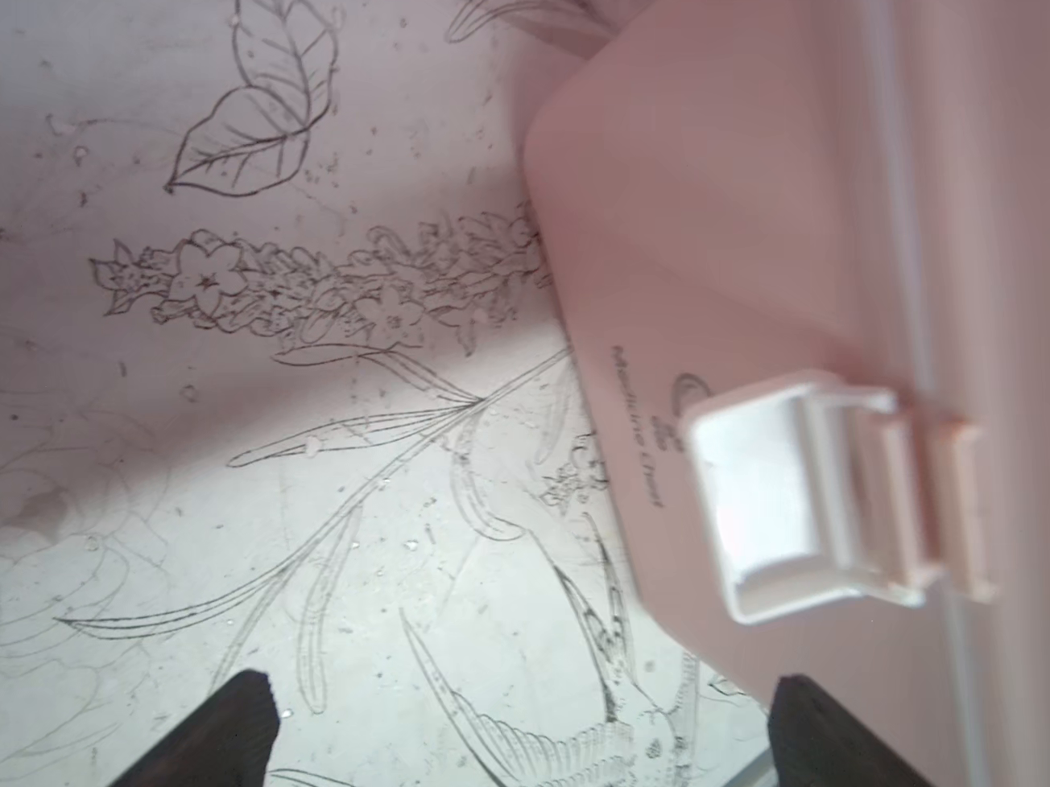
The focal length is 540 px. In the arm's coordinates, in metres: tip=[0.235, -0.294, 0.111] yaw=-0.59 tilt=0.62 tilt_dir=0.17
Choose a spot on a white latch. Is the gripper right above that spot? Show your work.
White latch: pixel (834, 520)
Spot straight below the gripper: (393, 542)
Error right in the picture ≈ 0.058 m
Error up in the picture ≈ 0.027 m
Picture right, in the arm's axes = (cos(yaw), sin(yaw)) = (cos(-0.59), sin(-0.59)) = (0.831, -0.556)
Picture up, in the arm's axes = (-sin(yaw), cos(yaw)) = (0.556, 0.831)
Move = error right × picture right + error up × picture up = 0.058 × (0.831, -0.556) + 0.027 × (0.556, 0.831) = (0.063, -0.010) m
New position = tip + move = (0.235, -0.294) + (0.063, -0.010) = (0.298, -0.304) m
Length of the move = √(0.063² + (-0.010)²) = 0.064 m
Lined up (within 0.02 m)? 0.064 ≥ 0.02, so no
